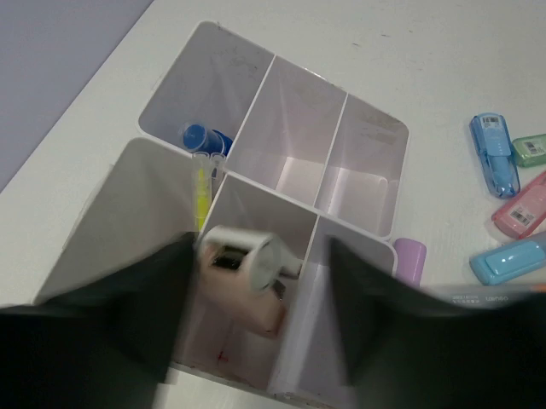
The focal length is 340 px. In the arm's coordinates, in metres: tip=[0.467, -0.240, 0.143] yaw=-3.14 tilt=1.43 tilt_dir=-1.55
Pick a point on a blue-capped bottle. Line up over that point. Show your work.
Blue-capped bottle: pixel (200, 137)
Where the gripper would land: (286, 311)
Gap right in the picture ≈ -0.032 m
Gap up in the picture ≈ 0.060 m
Picture right, in the arm's axes = (cos(yaw), sin(yaw)) = (cos(-3.14), sin(-3.14)) = (-1.000, -0.002)
Picture up, in the arm's axes = (-sin(yaw), cos(yaw)) = (0.002, -1.000)
Move = gap right * picture right + gap up * picture up = -0.032 * (-1.000, -0.002) + 0.060 * (0.002, -1.000) = (0.032, -0.060) m
New position = tip + move = (0.467, -0.240) + (0.032, -0.060) = (0.499, -0.300) m
Distance to move = sqrt(0.032^2 + (-0.060)^2) = 0.068 m
Lined up before the move (within 0.02 m)? 0.068 >= 0.02, so no
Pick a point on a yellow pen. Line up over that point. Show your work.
Yellow pen: pixel (202, 192)
Where the gripper would land: (286, 311)
Gap right in the picture ≈ -0.030 m
Gap up in the picture ≈ 0.030 m
Picture right, in the arm's axes = (cos(yaw), sin(yaw)) = (cos(-3.14), sin(-3.14)) = (-1.000, -0.002)
Picture up, in the arm's axes = (-sin(yaw), cos(yaw)) = (0.002, -1.000)
Move = gap right * picture right + gap up * picture up = -0.030 * (-1.000, -0.002) + 0.030 * (0.002, -1.000) = (0.030, -0.030) m
New position = tip + move = (0.467, -0.240) + (0.030, -0.030) = (0.497, -0.270) m
Distance to move = sqrt(0.030^2 + (-0.030)^2) = 0.042 m
Lined up before the move (within 0.02 m)? 0.042 >= 0.02, so no
